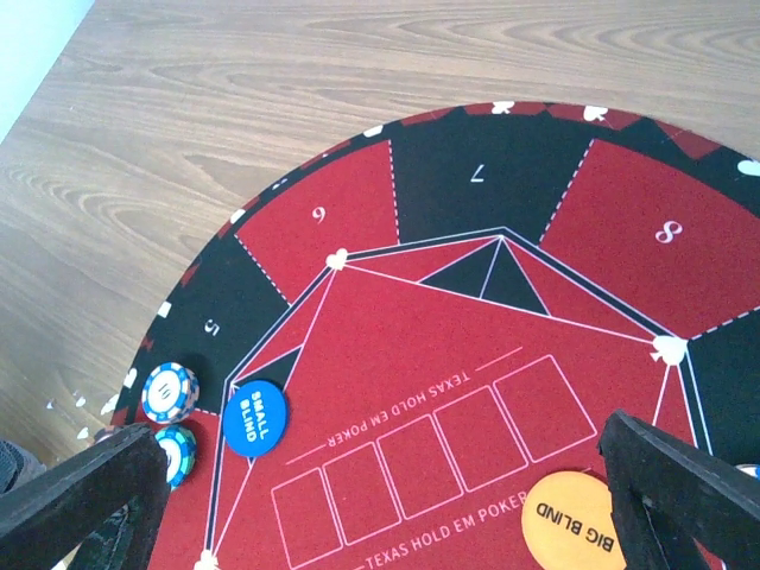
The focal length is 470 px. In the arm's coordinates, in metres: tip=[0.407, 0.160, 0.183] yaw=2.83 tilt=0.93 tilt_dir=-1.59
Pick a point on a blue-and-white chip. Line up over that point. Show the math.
Blue-and-white chip: pixel (172, 388)
Going straight down, the gripper lands at: (502, 472)
Error right in the picture ≈ -0.214 m
Error up in the picture ≈ 0.056 m
Picture right, in the arm's axes = (cos(yaw), sin(yaw)) = (cos(2.83), sin(2.83)) = (-0.952, 0.307)
Picture up, in the arm's axes = (-sin(yaw), cos(yaw)) = (-0.307, -0.952)
Move = error right × picture right + error up × picture up = -0.214 × (-0.952, 0.307) + 0.056 × (-0.307, -0.952) = (0.187, -0.119) m
New position = tip + move = (0.407, 0.160) + (0.187, -0.119) = (0.594, 0.041) m
Length of the move = √(0.187² + (-0.119)²) = 0.222 m
Lined up before moving (within 0.02 m)? 0.222 ≥ 0.02, so no
